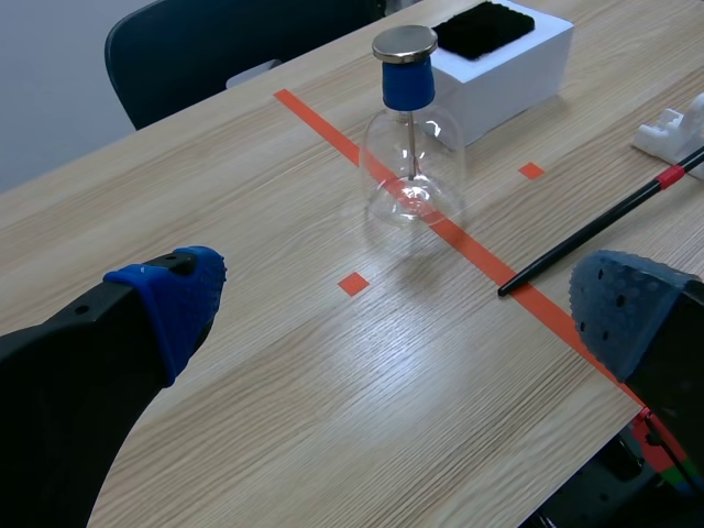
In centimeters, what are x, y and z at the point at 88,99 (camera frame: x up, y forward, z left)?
(34.1, 84.7, 52.8)

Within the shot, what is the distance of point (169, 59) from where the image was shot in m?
0.642

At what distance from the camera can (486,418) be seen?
0.293 meters

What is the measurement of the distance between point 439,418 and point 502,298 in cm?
11.2

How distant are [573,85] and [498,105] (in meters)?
0.130

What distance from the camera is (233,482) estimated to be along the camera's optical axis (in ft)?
0.942

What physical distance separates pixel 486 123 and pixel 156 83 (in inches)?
19.18

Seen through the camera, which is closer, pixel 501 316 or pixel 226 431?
pixel 226 431

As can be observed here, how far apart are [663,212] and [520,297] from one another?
16.3cm

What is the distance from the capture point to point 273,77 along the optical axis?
1.995ft

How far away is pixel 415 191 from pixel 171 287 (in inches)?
11.70

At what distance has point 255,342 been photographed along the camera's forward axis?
1.150ft

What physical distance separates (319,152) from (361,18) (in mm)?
412

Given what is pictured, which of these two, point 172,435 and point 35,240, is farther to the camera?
point 35,240

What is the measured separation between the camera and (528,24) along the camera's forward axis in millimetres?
442

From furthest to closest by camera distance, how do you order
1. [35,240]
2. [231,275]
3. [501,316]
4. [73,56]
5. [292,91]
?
1. [73,56]
2. [292,91]
3. [35,240]
4. [231,275]
5. [501,316]

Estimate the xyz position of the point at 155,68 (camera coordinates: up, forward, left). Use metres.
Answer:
(0.300, 0.633, 0.296)

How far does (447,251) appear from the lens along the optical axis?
1.259 feet

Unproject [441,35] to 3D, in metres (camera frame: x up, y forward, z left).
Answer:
(0.247, 0.449, -0.090)

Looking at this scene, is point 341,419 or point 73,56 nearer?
point 341,419

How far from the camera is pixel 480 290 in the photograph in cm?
35.6

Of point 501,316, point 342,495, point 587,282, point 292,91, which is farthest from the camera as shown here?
point 292,91

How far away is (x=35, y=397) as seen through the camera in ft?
0.205
